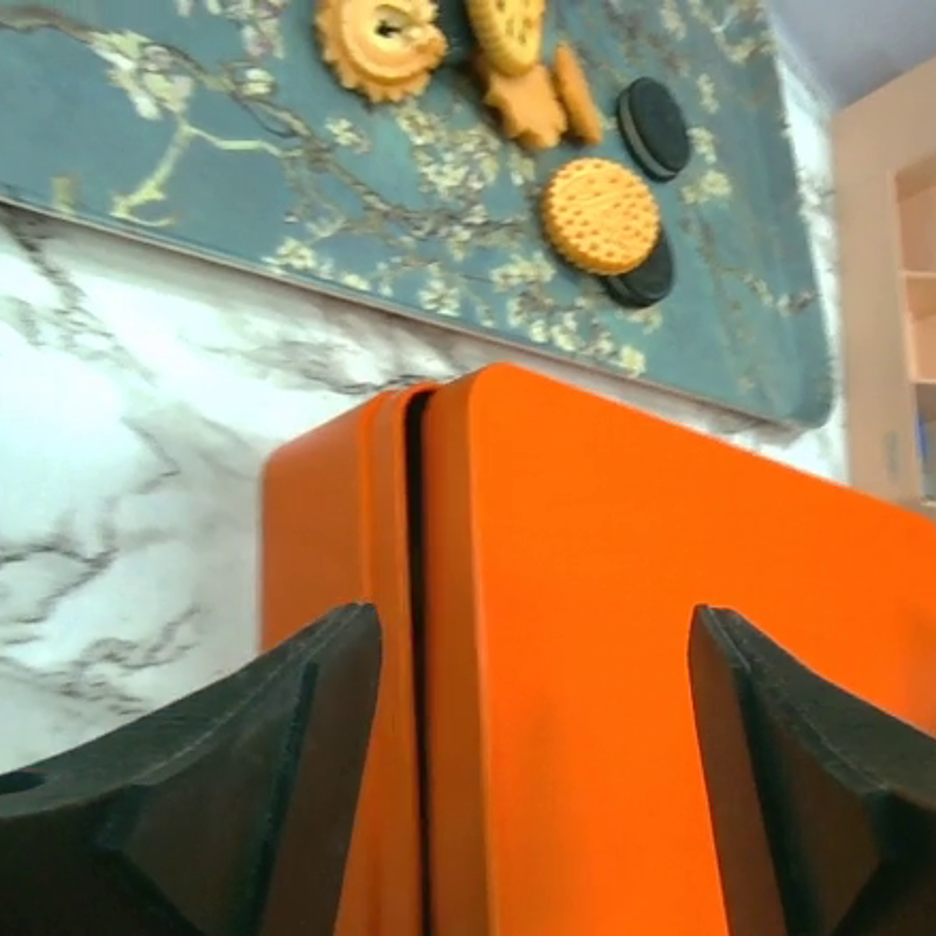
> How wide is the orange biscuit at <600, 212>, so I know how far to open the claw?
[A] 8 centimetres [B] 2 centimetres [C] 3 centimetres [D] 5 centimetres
D
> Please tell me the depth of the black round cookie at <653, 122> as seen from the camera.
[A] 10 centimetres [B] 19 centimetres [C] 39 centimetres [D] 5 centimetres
C
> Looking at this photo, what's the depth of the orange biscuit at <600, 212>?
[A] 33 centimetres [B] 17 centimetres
A
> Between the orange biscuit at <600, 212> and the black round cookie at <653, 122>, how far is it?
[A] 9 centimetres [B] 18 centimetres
A
